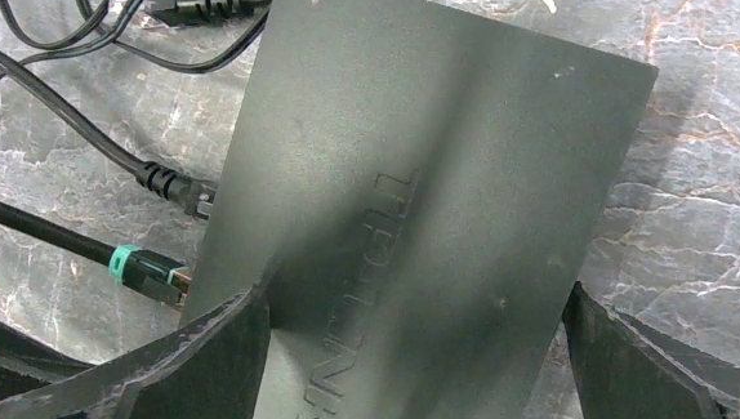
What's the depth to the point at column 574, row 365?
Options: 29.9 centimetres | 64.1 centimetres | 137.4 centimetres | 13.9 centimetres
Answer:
13.9 centimetres
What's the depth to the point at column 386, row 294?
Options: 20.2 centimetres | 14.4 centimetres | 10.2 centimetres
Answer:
14.4 centimetres
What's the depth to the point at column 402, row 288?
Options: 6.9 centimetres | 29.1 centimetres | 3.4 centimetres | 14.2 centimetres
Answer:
14.2 centimetres
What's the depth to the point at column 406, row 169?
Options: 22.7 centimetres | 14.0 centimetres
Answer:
14.0 centimetres
